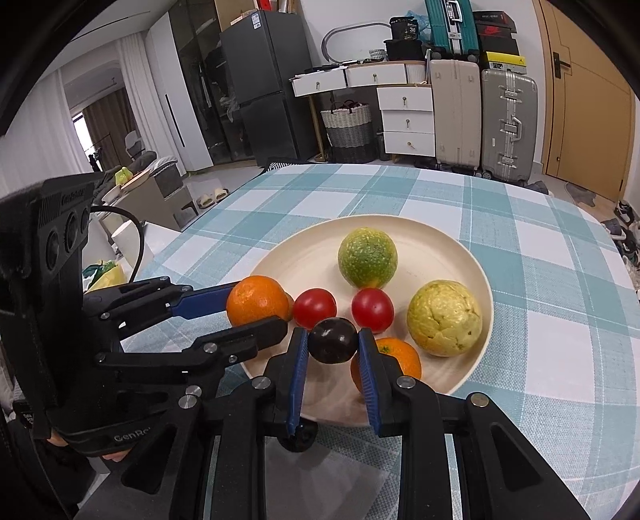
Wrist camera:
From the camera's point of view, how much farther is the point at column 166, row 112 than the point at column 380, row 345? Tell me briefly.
Just about 192.2 centimeters.
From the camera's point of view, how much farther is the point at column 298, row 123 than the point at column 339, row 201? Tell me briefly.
Just about 130.1 centimeters.
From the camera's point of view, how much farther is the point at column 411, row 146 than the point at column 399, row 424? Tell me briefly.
Just about 129.9 centimeters.
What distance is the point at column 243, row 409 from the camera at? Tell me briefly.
6.4 centimeters, roughly.
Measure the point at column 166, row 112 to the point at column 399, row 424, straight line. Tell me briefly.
Just about 361.7 centimeters.
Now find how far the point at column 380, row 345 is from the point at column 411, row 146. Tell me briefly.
Roughly 159.1 centimeters in a straight line.
